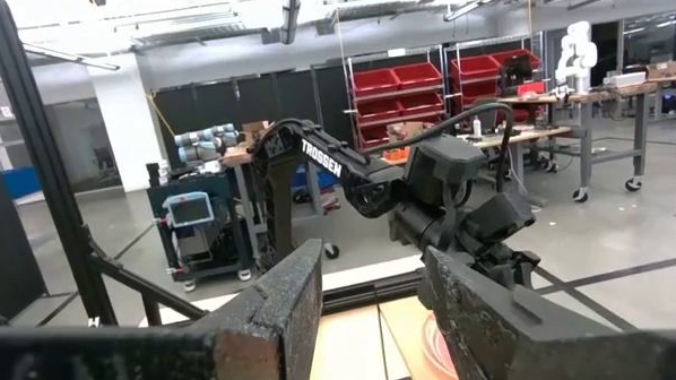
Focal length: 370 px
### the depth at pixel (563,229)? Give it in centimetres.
278.5 centimetres

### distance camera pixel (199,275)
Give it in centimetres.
281.6 centimetres

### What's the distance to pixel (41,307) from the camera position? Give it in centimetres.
278.1 centimetres

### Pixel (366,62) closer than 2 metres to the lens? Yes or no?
no

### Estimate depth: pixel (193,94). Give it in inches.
164.2 inches

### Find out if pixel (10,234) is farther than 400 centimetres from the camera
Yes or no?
no

